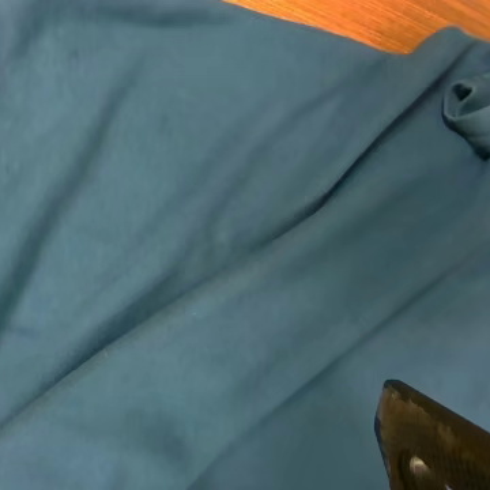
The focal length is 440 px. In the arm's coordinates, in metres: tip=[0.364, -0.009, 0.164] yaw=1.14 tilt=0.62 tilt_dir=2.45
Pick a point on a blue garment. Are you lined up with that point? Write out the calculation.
Blue garment: at (262, 215)
Where the gripper would land, going straight down: (131, 343)
Gap right in the image ≈ 0.082 m
Gap up in the image ≈ 0.082 m
Image right, in the arm's axes = (cos(yaw), sin(yaw)) = (cos(1.14), sin(1.14)) = (0.418, 0.909)
Image up, in the arm's axes = (-sin(yaw), cos(yaw)) = (-0.909, 0.418)
Move = gap right * image right + gap up * image up = 0.082 * (0.418, 0.909) + 0.082 * (-0.909, 0.418) = (-0.040, 0.109) m
New position = tip + move = (0.364, -0.009) + (-0.040, 0.109) = (0.324, 0.100) m
Distance to move = sqrt((-0.040)^2 + 0.109^2) = 0.116 m
Lined up (within 0.02 m)? 0.116 >= 0.02, so no
